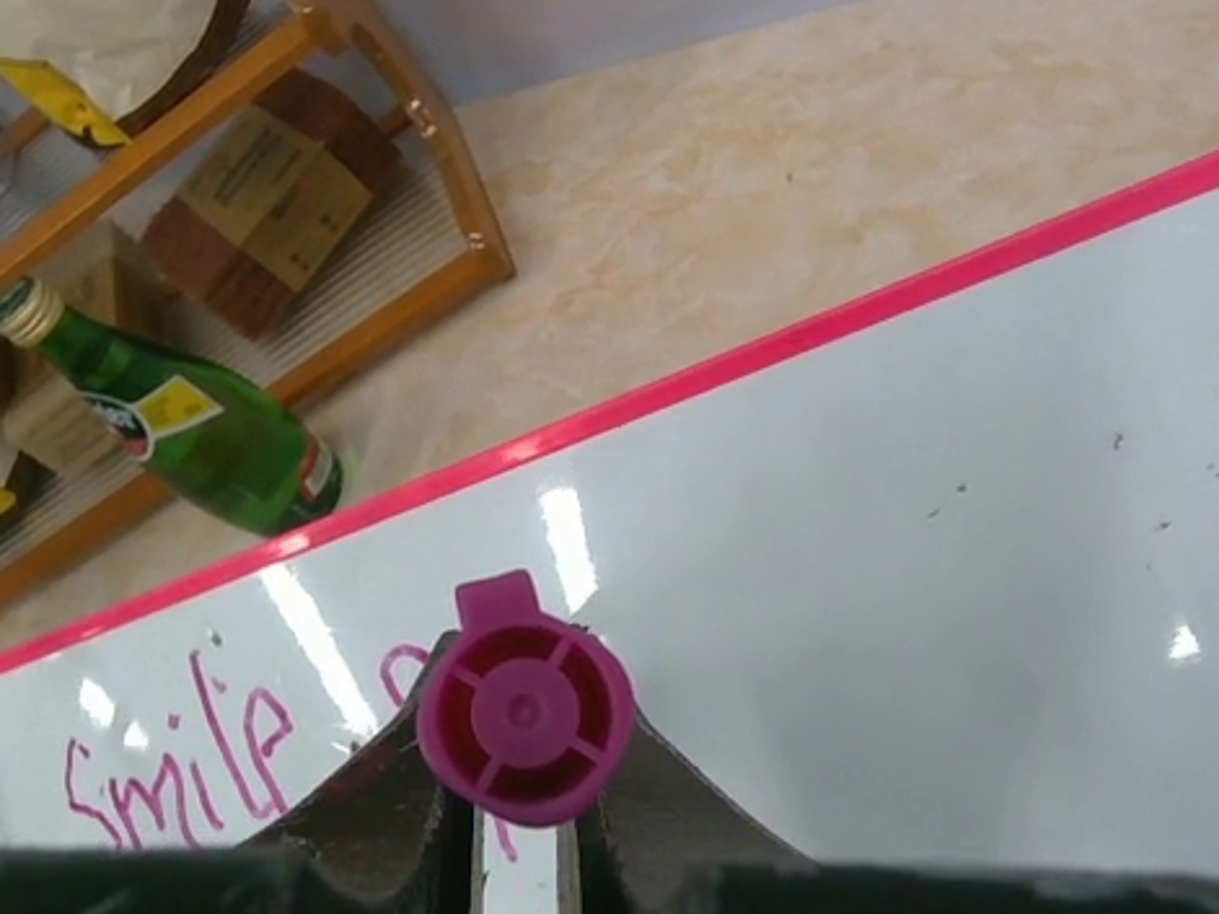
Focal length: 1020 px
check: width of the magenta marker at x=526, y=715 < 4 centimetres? Yes.
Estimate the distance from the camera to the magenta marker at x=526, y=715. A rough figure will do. ~8 centimetres.
